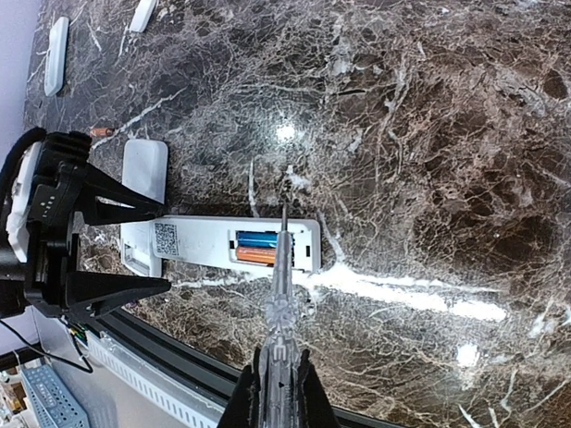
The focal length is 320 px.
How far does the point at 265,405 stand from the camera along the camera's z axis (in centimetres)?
6.8

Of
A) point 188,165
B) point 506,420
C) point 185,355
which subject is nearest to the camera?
point 506,420

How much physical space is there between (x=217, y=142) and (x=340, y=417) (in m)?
0.237

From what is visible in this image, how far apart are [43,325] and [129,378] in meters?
0.381

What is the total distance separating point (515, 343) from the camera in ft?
0.489

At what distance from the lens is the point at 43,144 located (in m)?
0.115

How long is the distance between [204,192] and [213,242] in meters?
0.048

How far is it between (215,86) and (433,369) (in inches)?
10.27

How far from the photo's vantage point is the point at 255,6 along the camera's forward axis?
0.207 meters

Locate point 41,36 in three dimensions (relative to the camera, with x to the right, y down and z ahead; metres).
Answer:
(-0.490, -0.361, 0.436)

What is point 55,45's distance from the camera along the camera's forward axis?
35.3 cm

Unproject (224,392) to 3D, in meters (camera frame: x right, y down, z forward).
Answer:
(-0.058, 0.172, 0.269)

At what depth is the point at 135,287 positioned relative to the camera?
196 mm

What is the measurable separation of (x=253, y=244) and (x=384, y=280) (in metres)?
0.088

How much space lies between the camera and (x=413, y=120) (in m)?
0.169

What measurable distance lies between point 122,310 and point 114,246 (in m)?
0.080

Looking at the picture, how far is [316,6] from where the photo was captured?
18.6 centimetres

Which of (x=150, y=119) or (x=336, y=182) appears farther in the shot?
(x=150, y=119)

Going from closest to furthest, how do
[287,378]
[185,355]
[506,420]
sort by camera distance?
1. [287,378]
2. [506,420]
3. [185,355]

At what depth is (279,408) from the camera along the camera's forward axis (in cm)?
6.7

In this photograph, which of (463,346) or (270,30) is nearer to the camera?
(463,346)

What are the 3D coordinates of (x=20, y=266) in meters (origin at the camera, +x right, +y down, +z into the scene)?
(-0.177, 0.035, 0.159)

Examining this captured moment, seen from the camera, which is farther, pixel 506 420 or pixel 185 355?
pixel 185 355
